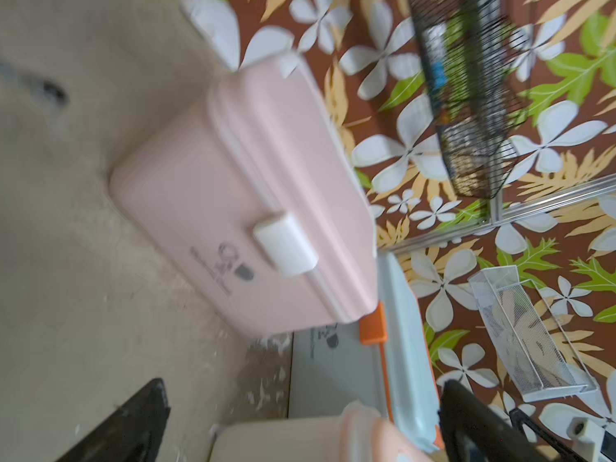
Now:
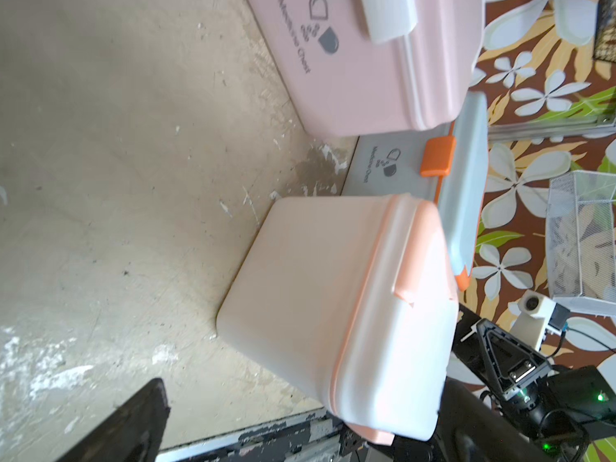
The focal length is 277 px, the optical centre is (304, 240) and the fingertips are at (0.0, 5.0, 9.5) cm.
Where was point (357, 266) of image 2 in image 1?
out of view
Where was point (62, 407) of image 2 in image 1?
out of view
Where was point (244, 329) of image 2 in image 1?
out of view
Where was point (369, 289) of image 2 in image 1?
out of view
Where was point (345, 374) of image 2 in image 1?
out of view
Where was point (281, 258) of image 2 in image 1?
out of view
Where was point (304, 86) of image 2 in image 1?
[229, 305]
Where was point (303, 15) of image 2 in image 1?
[215, 258]
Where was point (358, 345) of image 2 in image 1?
out of view
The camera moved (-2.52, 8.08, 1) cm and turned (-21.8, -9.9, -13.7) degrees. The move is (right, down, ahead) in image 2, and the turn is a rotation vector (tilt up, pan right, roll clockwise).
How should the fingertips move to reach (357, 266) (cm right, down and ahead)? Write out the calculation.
Match in image 1: out of view, so can't triangulate
Depth by eye ~ 19.7 cm
Right of the camera = (x - centre x) * depth / focal length = (357 - 304) * 19.7 / 277 = 3.8 cm
Down from the camera = (y - centre y) * depth / focal length = (266 - 240) * 19.7 / 277 = 1.8 cm
Offset = (right, down, depth) - fingertips = (3.8, 1.8, 19.7) - (0.0, 5.0, 9.5) = (3.8, -3.2, 10.2) cm
Is that point where the fingertips would close? no
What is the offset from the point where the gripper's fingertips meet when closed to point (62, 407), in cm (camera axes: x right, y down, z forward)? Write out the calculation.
Match in image 1: out of view, so can't triangulate
Depth by eye ~ 16.8 cm
Right of the camera ~ -14.8 cm
Down from the camera ~ 9.6 cm
Offset = (right, down, depth) - fingertips = (-14.8, 9.6, 16.8) - (0.0, 5.0, 9.5) = (-14.8, 4.6, 7.3) cm
Is that point where the fingertips would close? no
